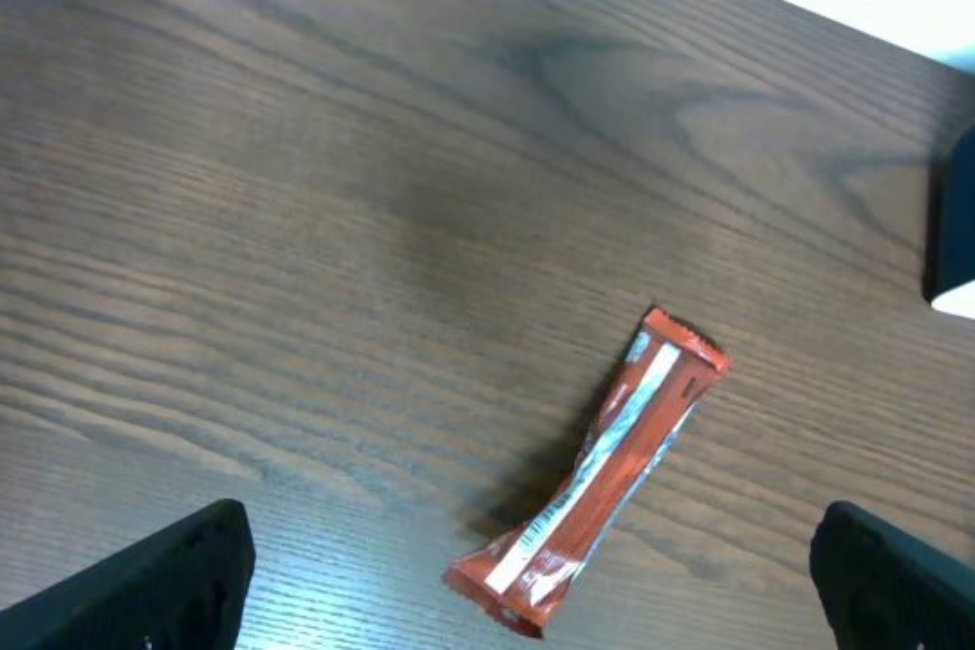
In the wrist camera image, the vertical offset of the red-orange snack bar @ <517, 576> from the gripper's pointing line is 14.0 centimeters down.
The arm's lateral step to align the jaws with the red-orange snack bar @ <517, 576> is 0.6 centimeters to the left.
